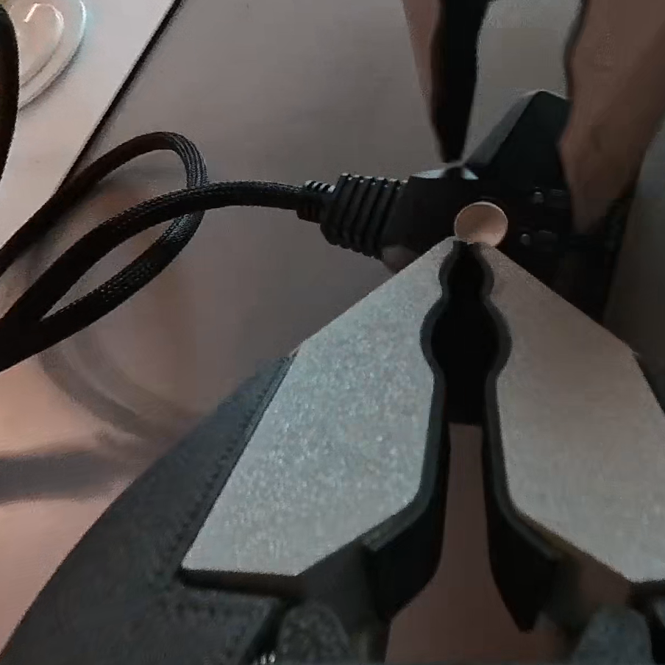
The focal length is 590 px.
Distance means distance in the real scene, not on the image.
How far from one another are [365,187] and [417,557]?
0.372 ft

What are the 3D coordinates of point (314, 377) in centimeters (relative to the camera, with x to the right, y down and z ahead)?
(-0.2, 0.7, 9.5)

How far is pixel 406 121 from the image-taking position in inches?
8.41

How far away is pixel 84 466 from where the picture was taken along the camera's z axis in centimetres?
23.1

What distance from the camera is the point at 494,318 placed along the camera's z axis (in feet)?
0.330

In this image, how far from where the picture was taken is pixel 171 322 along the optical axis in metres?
0.235

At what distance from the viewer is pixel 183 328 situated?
0.761ft

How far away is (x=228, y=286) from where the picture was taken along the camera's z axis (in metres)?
0.228

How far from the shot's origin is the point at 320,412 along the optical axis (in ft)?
0.290

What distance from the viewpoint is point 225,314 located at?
224 mm

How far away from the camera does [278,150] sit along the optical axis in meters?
0.242

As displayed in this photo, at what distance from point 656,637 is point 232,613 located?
0.142 feet

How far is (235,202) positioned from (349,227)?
0.126 ft

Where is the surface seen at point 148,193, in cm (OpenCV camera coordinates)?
(-7.4, -6.0, 27.1)

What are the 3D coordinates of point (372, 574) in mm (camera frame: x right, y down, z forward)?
(5, 28, 71)
